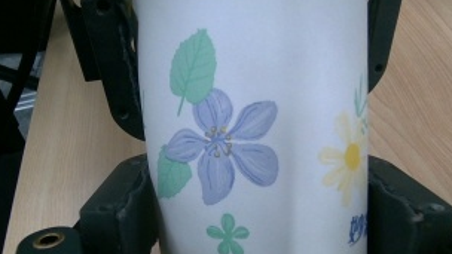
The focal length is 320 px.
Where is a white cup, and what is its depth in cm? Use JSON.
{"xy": [253, 51], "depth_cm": 5.6}
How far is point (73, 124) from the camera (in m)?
0.243
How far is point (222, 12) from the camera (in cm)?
5.6
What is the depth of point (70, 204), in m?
0.203
